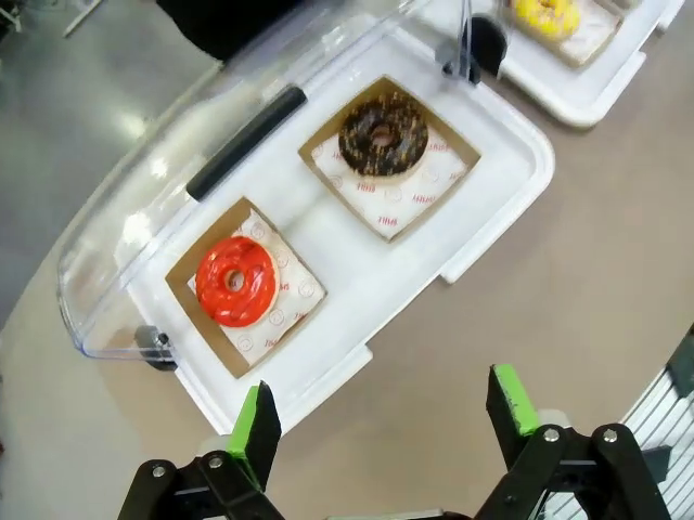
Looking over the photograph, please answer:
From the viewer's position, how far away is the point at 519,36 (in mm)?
389

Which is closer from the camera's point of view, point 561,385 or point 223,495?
point 223,495

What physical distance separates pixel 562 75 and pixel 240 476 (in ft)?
1.593

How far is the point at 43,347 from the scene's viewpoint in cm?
47.1

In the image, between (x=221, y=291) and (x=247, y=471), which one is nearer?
(x=247, y=471)

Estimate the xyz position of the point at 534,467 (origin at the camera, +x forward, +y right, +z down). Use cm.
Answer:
(7.9, 4.6, 4.9)

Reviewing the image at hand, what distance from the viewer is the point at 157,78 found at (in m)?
1.602

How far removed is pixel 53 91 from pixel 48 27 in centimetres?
96.3

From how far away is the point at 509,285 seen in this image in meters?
0.370

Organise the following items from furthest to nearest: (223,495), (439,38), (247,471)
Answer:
(439,38), (247,471), (223,495)

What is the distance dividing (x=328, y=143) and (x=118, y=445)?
468 millimetres

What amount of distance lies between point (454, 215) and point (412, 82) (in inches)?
6.13

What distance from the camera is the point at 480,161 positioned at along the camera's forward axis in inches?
14.95

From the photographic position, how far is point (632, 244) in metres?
0.348

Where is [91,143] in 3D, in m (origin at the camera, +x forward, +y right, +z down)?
(1.628, -1.283, -0.614)

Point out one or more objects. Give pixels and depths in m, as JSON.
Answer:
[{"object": "red donut", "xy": [235, 280], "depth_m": 0.390}]

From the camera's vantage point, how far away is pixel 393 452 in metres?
0.368

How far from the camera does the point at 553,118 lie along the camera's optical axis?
381 millimetres
